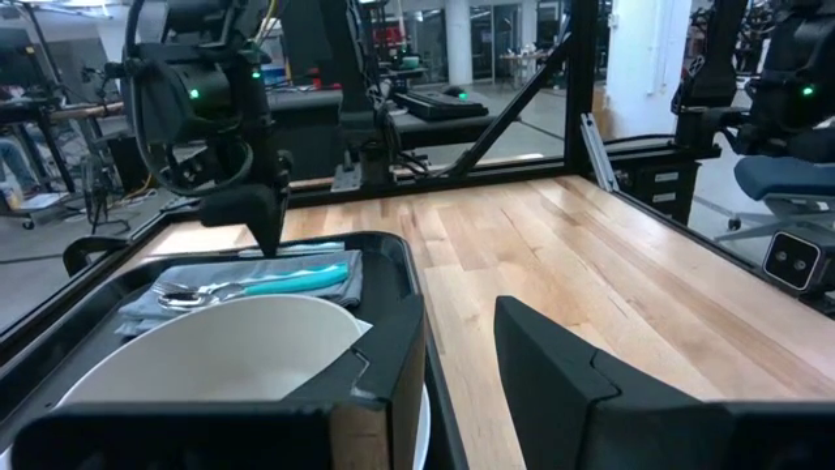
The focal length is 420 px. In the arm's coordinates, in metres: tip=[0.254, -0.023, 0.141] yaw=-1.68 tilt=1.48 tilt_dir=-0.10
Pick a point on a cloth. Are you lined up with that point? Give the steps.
Cloth: at (144, 312)
Where the gripper would land if lowered straight down: below the image
Error right in the image ≈ -0.311 m
Error up in the image ≈ 0.265 m
Image right, in the arm's axes = (cos(yaw), sin(yaw)) = (cos(-1.68), sin(-1.68)) = (-0.109, -0.994)
Image up, in the arm's axes = (-sin(yaw), cos(yaw)) = (0.994, -0.109)
Move = error right * image right + error up * image up = -0.311 * (-0.109, -0.994) + 0.265 * (0.994, -0.109) = (0.297, 0.280) m
Target = tip + move = (0.254, -0.023) + (0.297, 0.280) = (0.551, 0.257) m
Distance to move = sqrt(0.297^2 + 0.280^2) = 0.408 m
Lined up (within 0.02 m)? 0.408 >= 0.02, so no
